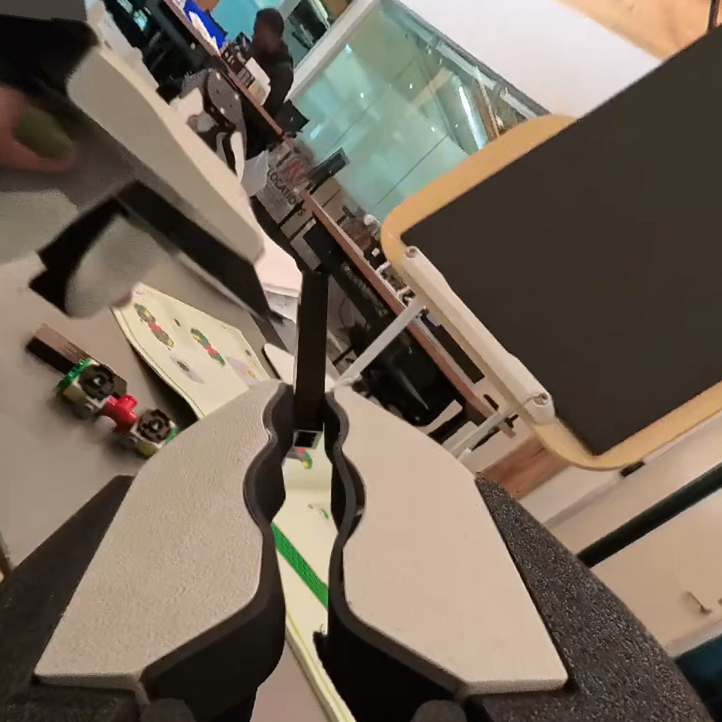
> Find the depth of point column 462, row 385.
1.78 metres.
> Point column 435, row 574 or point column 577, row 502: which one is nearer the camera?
Point column 435, row 574.
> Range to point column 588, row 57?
4.42 metres.
